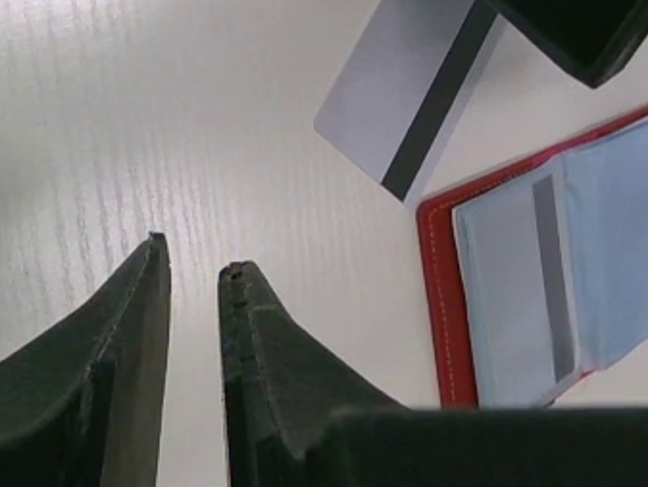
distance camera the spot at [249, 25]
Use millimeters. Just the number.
213
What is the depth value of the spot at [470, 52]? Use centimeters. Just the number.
27.2
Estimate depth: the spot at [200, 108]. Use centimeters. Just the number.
20.8
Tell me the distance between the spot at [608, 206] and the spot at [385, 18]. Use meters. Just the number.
0.137
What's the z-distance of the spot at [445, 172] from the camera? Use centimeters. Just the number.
27.3
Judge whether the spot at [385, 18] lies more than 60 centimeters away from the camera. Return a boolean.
false
